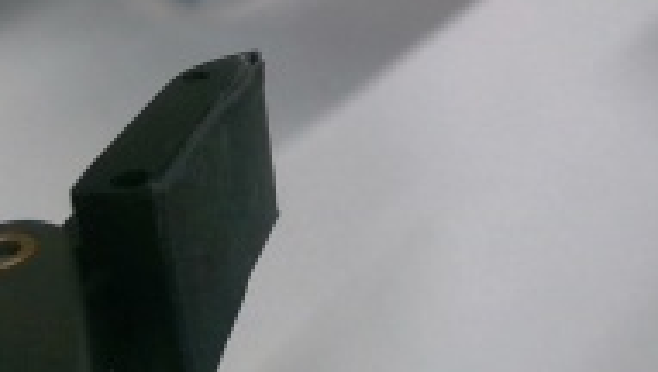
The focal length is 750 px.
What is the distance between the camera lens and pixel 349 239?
0.590 ft

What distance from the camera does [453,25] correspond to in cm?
21.2

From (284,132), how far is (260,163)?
0.09 metres

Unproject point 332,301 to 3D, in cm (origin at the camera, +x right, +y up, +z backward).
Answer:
(0.1, -2.6, -17.2)

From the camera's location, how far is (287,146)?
0.19 metres

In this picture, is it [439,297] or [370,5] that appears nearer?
[439,297]

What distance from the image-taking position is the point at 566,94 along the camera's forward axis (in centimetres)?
20.9

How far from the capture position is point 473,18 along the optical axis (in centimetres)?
21.5

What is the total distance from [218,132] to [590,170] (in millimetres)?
137

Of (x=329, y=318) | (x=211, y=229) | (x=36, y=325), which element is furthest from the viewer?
(x=329, y=318)

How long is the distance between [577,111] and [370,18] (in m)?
0.07

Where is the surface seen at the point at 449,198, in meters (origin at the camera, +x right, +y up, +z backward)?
(0.031, -0.003, -0.188)

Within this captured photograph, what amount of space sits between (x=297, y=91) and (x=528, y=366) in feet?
0.29

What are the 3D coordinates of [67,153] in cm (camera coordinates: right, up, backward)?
(-5.8, 0.8, -17.8)

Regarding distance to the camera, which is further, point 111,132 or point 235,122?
point 111,132

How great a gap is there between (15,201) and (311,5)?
89 millimetres

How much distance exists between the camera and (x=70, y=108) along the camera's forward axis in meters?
0.18

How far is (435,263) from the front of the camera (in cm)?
18.0

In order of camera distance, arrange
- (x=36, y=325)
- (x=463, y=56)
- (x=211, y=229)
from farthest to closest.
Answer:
(x=463, y=56)
(x=211, y=229)
(x=36, y=325)

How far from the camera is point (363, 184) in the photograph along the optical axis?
0.612 ft

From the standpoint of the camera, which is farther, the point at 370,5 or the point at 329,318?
the point at 370,5

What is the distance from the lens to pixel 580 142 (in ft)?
0.66

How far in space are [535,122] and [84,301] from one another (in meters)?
0.15
